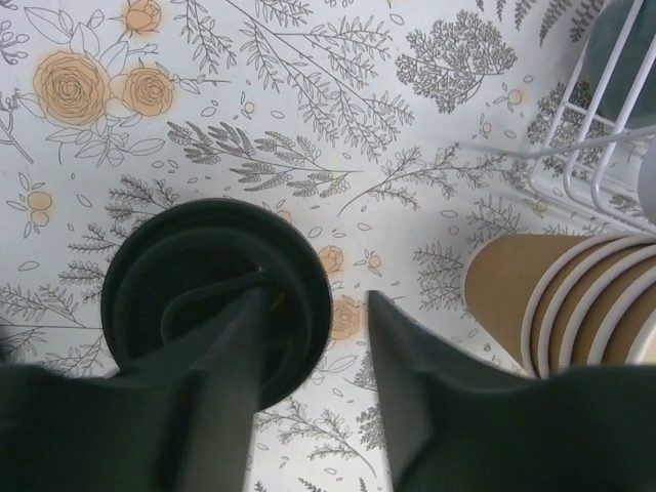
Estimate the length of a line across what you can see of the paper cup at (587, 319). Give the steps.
True size ≈ 5.5 cm
Opposite edges: (551, 370), (638, 249)
Apparent size = √((638 − 551)² + (370 − 249)²) = 149 px
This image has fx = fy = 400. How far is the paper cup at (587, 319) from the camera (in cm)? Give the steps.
Depth = focal length × true size ÷ apparent size = 400 × 5.5 ÷ 149 = 14.8 cm
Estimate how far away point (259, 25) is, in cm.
22.6
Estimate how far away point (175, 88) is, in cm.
22.6
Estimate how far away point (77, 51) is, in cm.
21.7
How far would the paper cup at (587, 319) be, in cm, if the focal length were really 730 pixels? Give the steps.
Depth = focal length × true size ÷ apparent size = 730 × 5.5 ÷ 149 = 26.9 cm
